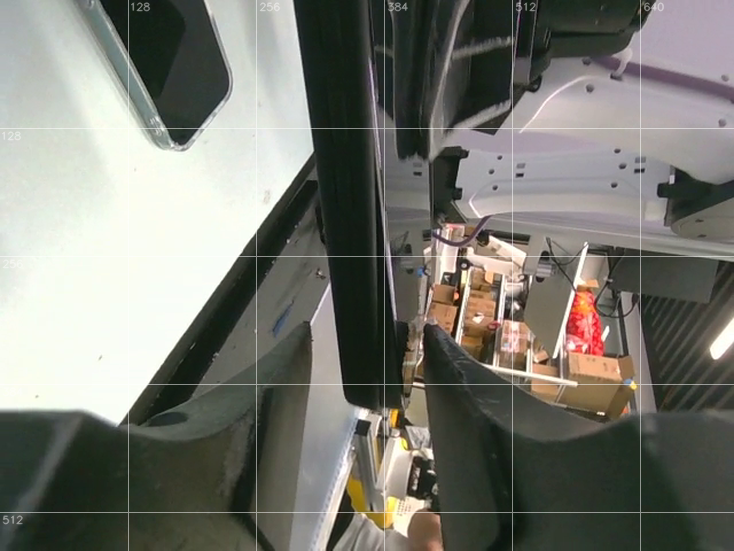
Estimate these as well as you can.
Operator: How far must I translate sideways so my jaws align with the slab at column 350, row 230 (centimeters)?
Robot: 0.3 left
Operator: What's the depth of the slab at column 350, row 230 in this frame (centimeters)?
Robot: 10.3
